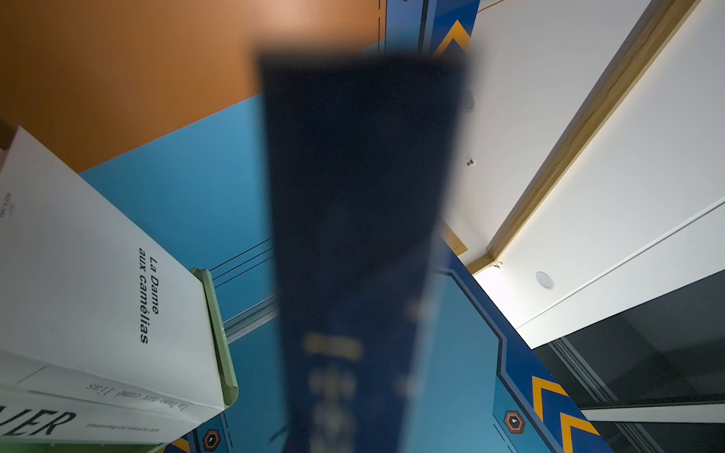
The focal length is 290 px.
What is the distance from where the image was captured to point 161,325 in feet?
0.895

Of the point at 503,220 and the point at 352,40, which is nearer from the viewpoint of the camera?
the point at 352,40

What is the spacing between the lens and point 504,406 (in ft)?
2.424

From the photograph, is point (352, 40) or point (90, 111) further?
point (352, 40)

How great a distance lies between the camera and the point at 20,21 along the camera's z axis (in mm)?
231

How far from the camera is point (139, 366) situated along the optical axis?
22.1 cm

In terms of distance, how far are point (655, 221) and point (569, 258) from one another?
54.1 cm

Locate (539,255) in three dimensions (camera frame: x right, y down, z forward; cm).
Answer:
(121.6, 18.6, 213.9)

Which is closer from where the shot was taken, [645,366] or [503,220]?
[503,220]

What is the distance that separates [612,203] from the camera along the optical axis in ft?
5.119

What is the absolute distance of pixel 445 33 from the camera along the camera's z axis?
0.498 m

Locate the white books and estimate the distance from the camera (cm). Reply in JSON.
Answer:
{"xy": [67, 282], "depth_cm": 18.7}

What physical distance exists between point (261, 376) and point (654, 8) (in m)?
1.745

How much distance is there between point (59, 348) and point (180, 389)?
124 millimetres

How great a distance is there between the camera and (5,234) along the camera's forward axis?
0.521 ft

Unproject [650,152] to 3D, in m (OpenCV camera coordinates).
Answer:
(1.202, -0.290, 1.334)

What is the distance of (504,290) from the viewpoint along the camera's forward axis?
2704 mm

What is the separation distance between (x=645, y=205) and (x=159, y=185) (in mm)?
1888
